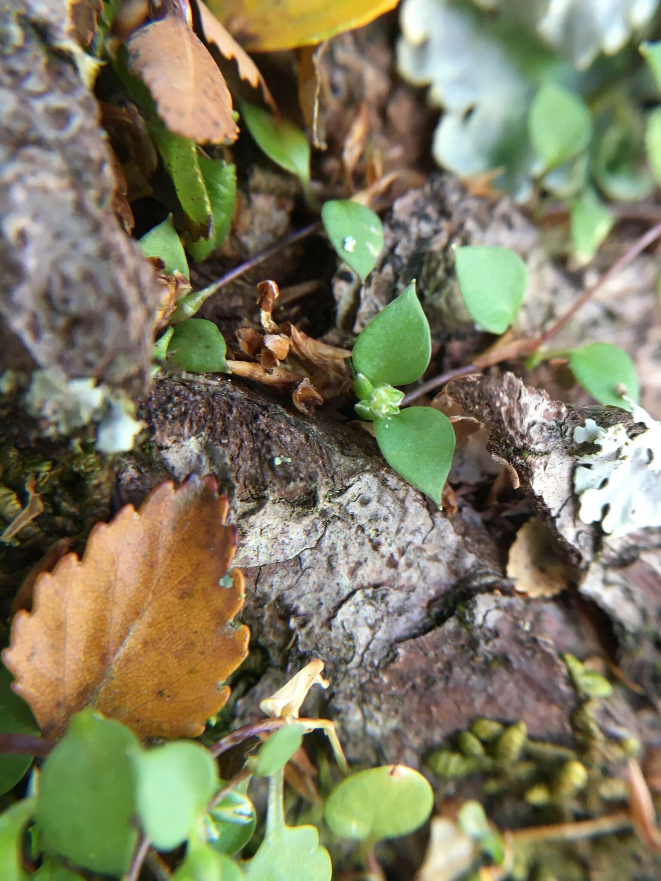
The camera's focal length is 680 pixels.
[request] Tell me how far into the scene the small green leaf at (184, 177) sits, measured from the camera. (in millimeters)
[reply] About 47 millimeters
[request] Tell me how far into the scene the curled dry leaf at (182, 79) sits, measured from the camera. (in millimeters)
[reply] About 41 millimeters
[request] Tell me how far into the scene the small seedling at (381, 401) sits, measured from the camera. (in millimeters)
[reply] About 47 millimeters
